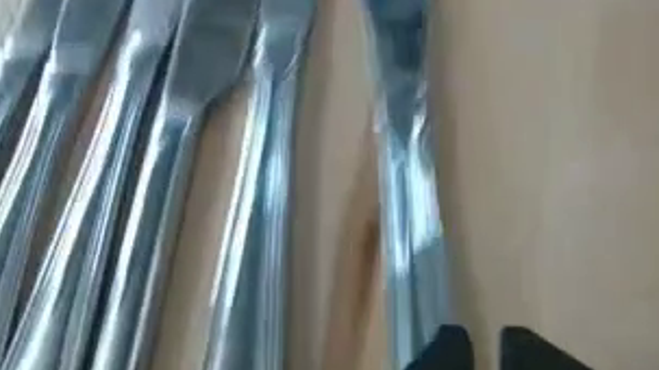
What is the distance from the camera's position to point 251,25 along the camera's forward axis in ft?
0.604

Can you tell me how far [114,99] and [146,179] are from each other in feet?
0.084

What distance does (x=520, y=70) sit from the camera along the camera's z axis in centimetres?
16.3

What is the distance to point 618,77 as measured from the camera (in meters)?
0.157

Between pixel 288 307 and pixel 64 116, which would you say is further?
pixel 64 116

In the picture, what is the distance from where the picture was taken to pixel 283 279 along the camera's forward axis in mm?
158

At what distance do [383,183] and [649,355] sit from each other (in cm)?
6.8

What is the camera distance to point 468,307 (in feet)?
0.482

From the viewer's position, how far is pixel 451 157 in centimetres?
16.0

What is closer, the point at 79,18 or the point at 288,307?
the point at 288,307

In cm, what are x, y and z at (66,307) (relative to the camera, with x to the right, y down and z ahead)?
(-5.9, 2.8, 16.8)

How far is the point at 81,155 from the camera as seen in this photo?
18.5 cm

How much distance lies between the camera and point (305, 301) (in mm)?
156

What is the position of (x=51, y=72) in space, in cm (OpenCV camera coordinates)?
(-7.0, -2.8, 19.4)

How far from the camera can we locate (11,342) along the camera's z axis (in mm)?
172

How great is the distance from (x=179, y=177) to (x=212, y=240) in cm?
1.8

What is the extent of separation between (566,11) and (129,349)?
127 mm

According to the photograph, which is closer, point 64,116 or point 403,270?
point 403,270

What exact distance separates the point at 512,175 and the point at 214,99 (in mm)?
75

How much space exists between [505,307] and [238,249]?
2.40 inches

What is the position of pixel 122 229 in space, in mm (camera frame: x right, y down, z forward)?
(-48, 11, 175)
